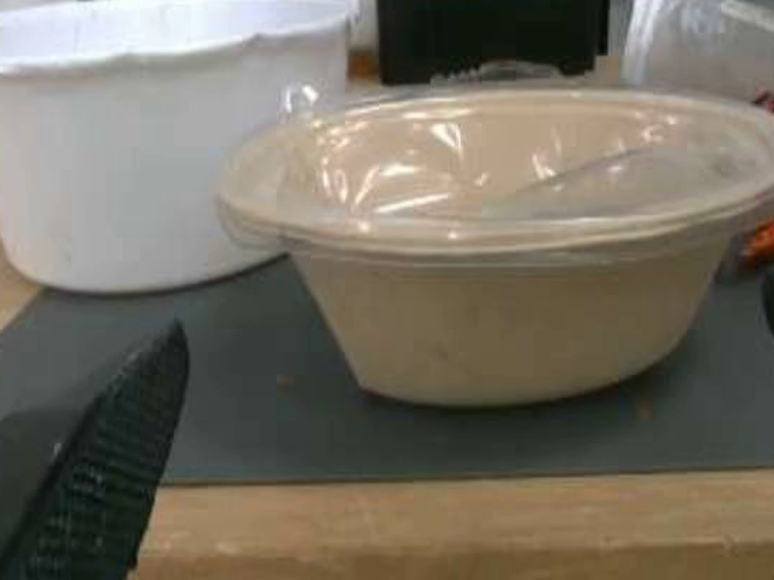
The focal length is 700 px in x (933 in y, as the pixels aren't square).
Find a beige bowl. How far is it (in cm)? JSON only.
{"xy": [513, 305], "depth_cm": 20.7}
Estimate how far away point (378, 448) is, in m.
0.234
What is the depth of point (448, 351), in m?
0.221
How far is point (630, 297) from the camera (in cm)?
21.5
